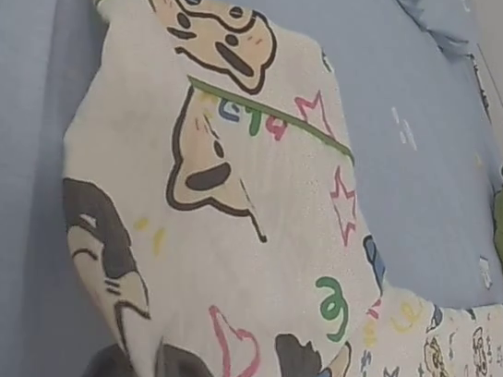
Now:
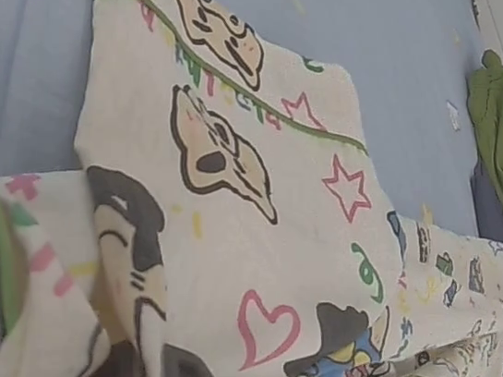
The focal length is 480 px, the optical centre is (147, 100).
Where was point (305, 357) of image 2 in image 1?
moved
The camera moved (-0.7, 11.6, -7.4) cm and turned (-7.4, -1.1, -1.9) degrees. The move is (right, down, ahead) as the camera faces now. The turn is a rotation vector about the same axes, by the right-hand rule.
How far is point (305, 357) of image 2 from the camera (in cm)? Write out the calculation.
In image 1: it moved, so can't triangulate
Depth by eye ≈ 11.6 cm
